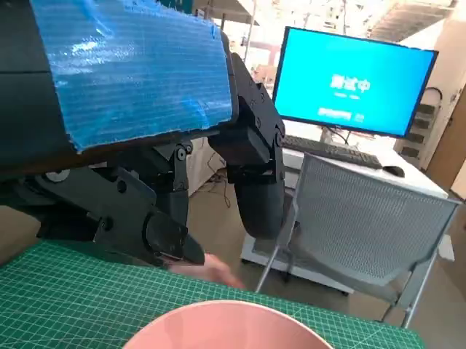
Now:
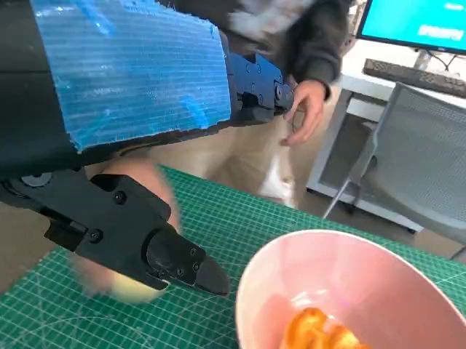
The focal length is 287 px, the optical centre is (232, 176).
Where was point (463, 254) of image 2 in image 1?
[391, 313]
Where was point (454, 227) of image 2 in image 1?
[376, 285]
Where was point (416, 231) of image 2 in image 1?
[348, 293]
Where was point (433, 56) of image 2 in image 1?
[334, 132]
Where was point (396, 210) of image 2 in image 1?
[324, 273]
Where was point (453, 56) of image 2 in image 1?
[348, 132]
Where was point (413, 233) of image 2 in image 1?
[347, 295]
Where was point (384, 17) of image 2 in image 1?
[290, 100]
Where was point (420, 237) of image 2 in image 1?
[353, 299]
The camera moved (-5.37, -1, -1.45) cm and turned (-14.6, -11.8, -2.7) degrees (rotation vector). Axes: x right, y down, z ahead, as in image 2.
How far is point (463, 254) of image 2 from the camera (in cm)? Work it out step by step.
Same point in image 1: (391, 313)
Lens distortion: small
Without the rotation = (391, 313) rotated by (14.6, 11.8, 2.7) degrees = (453, 253)
Shift in x = 453 - 463 = -10 px
Pixels from centre = 453 - 232 = 221 px
Depth = (focal length · move right - pixels from centre · move ahead) / shift = (287 · (-5.37) - 221 · (-1.45)) / (-10) = (-1541.19 - (-320.45)) / (-10) = -1220.74 / (-10) = 122.1 cm
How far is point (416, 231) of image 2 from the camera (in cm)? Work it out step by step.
Same point in image 1: (348, 293)
Lens distortion: small
Without the rotation = (348, 293) rotated by (14.6, 11.8, 2.7) degrees = (408, 229)
Shift in x = 408 - 416 = -8 px, too small to triangulate
Depth by eye ≈ 151.6 cm
